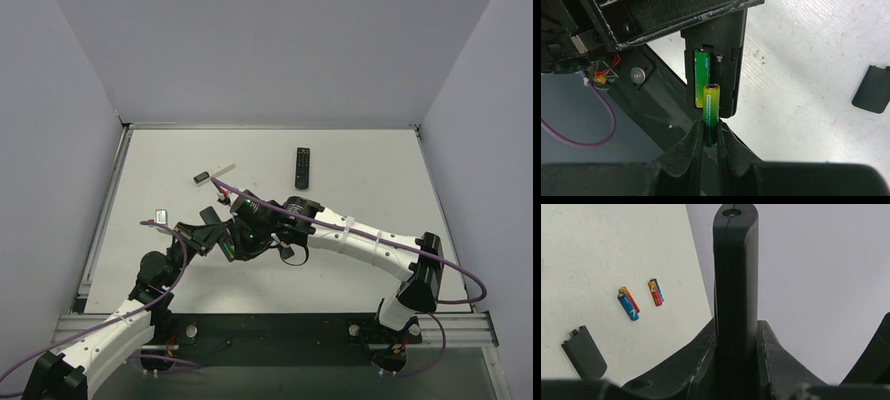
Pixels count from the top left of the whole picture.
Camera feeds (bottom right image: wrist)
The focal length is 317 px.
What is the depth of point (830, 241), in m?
0.849
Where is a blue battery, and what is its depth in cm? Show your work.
Location: (628, 304)
Opposite edges: (620, 295), (636, 319)
Span in the image = sqrt((636 - 620)**2 + (319 - 295)**2) = 29 px
Physical span ~ 4.1 cm
Distance from the camera = focal length * physical span / span in the image = 317 * 4.1 / 29 = 44.8 cm
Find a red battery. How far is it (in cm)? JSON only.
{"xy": [655, 292], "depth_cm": 53.1}
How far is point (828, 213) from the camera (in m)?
0.855
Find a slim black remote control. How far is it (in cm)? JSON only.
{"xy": [735, 286], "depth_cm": 8.8}
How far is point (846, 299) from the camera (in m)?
0.833
